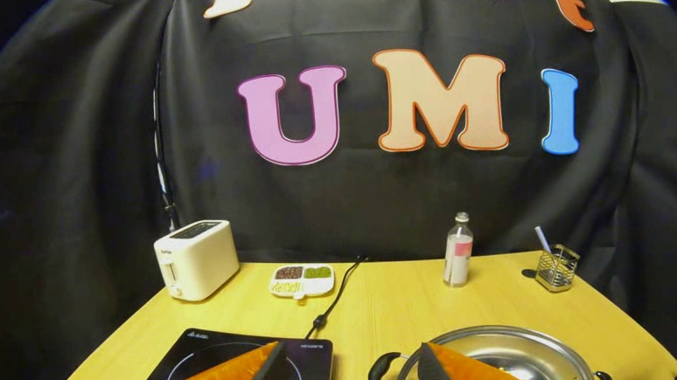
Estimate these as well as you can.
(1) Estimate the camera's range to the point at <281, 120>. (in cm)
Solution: around 71.0 centimeters
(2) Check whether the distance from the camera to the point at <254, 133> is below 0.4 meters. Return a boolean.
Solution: false
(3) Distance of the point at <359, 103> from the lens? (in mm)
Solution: around 671 millimeters
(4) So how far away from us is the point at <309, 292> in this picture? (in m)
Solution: around 0.568 meters
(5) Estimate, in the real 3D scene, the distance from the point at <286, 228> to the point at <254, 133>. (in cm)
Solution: around 31.6 centimeters
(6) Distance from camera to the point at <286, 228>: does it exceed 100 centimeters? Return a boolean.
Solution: false
